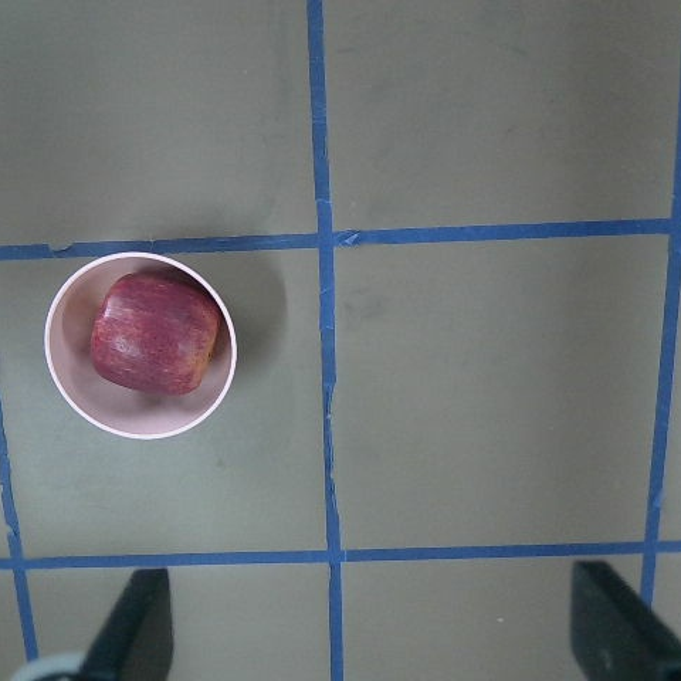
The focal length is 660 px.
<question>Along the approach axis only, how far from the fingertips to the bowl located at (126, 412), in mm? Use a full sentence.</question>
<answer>The forward offset of the bowl located at (126, 412) from the gripper's fingertips along the gripper's pointing direction is 269 mm.</answer>
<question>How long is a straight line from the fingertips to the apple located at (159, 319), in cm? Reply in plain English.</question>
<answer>Straight-line range from the fingertips to the apple located at (159, 319): 27.1 cm.</answer>
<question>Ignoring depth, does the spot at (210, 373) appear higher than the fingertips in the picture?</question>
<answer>Yes.</answer>
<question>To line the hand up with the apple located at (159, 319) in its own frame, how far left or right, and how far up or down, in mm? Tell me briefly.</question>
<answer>You'd move 110 mm left and 47 mm up.</answer>
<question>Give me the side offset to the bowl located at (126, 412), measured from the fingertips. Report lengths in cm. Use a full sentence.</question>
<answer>The side-to-side move that centers the gripper on the bowl located at (126, 412) is 13.9 cm left.</answer>
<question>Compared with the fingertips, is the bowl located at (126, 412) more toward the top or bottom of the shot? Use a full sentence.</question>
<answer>The bowl located at (126, 412) is closer to the top edge than the fingertips.</answer>
